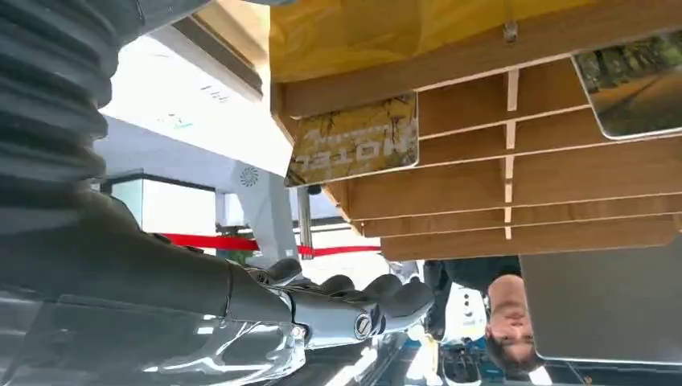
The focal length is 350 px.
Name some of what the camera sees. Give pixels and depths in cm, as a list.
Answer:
- card (355, 150): 13.7 cm

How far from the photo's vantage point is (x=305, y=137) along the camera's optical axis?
0.15 metres

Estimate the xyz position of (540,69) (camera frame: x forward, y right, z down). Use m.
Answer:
(0.153, 0.088, -0.056)

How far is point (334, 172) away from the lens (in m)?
0.14

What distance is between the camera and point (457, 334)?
84.00 inches

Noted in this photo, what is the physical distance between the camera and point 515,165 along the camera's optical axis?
214 millimetres

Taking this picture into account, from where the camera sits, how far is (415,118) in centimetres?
13.6

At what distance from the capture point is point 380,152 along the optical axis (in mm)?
131

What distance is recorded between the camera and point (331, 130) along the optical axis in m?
0.15

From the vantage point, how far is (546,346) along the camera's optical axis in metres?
0.31

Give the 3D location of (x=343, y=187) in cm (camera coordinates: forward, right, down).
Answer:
(23.2, 0.2, -0.5)
